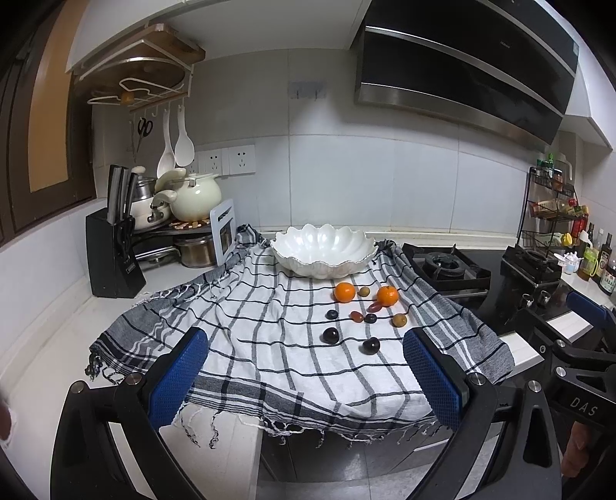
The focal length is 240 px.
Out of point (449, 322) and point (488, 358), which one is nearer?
point (488, 358)

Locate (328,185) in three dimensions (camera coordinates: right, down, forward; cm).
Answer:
(7.3, -24.0, 72.1)

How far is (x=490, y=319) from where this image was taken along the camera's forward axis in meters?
0.40

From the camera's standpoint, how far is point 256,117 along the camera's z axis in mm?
624

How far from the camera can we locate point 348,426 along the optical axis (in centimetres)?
28.0

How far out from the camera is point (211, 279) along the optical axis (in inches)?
22.15

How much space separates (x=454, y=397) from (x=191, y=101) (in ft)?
2.91

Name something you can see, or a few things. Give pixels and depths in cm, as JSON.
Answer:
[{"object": "knife block", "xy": [112, 265], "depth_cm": 44.3}, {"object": "checked cloth", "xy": [246, 331], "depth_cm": 41.0}, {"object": "white scalloped bowl", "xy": [324, 250], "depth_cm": 71.7}]

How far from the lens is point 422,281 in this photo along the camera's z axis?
0.48 metres

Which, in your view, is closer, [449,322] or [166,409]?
[166,409]

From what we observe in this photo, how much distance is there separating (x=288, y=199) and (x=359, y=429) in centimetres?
65.8

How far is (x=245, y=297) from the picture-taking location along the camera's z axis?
20.08 inches

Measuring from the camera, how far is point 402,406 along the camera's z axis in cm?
27.1

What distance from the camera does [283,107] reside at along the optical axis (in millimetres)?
610

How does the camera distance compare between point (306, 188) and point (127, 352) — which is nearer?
point (127, 352)

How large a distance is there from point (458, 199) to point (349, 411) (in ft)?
2.65

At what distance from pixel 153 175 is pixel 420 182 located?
896mm

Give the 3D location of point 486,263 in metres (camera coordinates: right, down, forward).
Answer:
(0.615, 0.008, 0.631)
